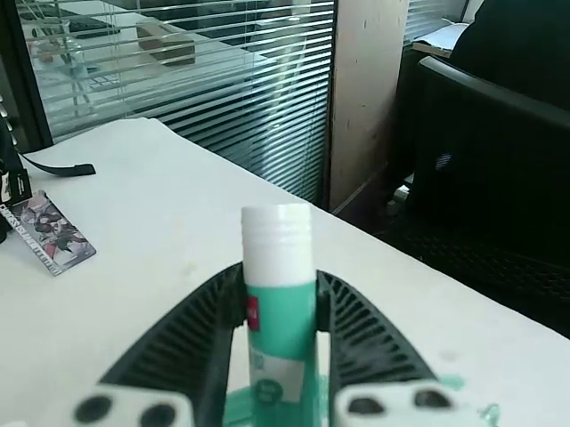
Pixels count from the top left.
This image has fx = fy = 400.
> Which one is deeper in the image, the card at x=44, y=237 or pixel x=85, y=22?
Pixel x=85, y=22
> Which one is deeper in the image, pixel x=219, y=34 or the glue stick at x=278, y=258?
Pixel x=219, y=34
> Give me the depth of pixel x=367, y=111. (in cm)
148.6 centimeters
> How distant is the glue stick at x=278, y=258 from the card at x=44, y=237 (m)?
0.417 meters
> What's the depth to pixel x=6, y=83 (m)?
0.557 meters
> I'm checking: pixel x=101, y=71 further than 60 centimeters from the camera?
Yes
